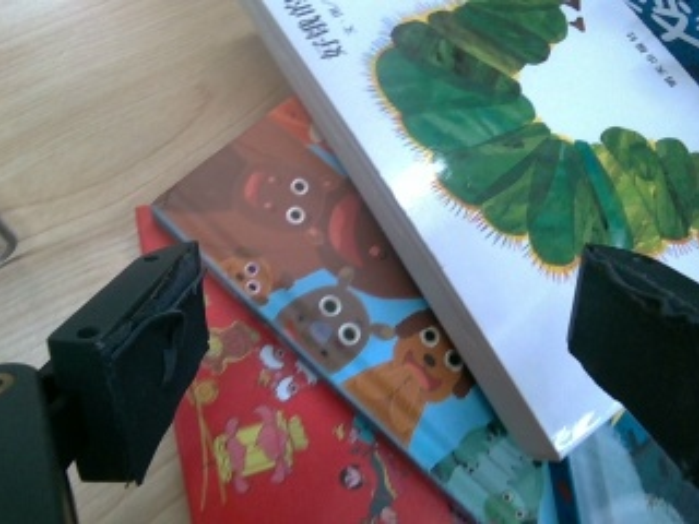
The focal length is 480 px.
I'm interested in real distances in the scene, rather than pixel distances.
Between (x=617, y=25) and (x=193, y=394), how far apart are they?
19.3 centimetres

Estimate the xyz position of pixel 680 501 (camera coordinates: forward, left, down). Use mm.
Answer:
(136, -95, 69)

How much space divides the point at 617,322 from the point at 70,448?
8.4cm

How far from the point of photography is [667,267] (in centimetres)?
8.1

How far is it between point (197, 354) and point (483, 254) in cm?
7.8

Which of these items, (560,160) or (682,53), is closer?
(560,160)

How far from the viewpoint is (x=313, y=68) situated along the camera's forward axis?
13.8 centimetres

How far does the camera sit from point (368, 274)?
14.3 cm

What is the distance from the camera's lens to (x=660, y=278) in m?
0.077

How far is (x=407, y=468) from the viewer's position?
138mm

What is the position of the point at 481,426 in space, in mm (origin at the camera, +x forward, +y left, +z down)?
(137, -38, 48)

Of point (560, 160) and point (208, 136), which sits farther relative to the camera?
point (208, 136)

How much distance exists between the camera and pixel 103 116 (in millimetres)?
161

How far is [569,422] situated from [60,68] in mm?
194

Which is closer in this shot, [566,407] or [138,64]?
[566,407]

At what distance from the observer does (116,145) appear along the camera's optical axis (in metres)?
0.159

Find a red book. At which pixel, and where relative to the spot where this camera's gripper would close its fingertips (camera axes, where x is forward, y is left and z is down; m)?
(293, 459), offset (0.019, 0.023, 0.053)

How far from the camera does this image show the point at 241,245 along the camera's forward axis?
0.136 m
